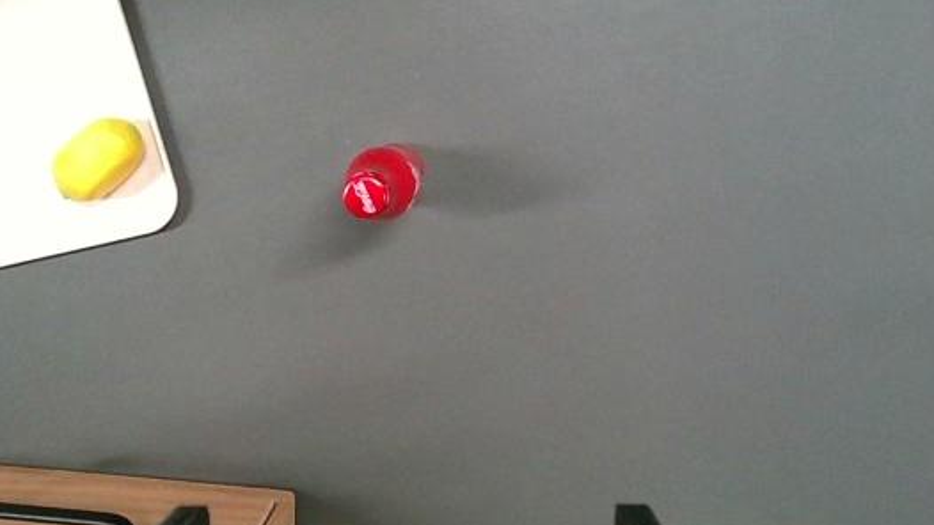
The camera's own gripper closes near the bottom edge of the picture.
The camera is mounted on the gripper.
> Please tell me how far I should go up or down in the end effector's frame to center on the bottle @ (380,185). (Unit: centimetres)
up 7.8 cm
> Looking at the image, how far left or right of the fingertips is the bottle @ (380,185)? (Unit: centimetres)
left 3.2 cm
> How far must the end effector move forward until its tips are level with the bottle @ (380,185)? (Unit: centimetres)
26.7 cm
